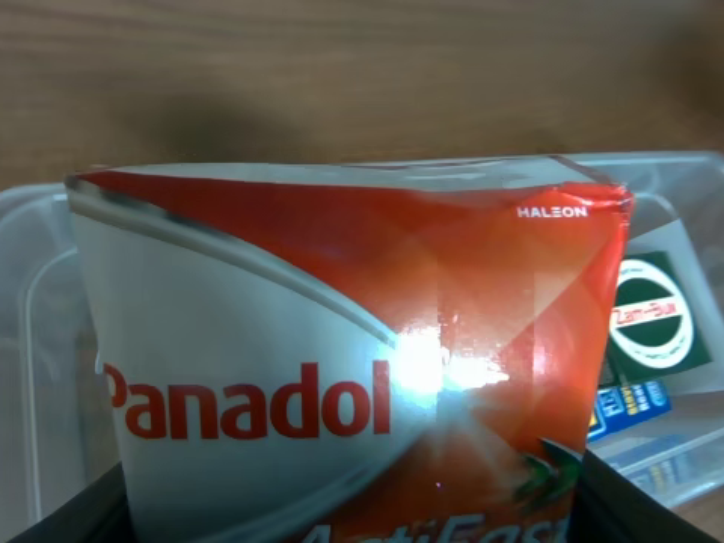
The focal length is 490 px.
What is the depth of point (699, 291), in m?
0.236
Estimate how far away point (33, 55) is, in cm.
24.9
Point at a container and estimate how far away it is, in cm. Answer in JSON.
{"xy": [30, 444], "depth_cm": 19.4}
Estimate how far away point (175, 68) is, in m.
0.273
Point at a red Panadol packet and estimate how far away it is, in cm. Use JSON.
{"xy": [352, 309], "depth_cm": 5.8}
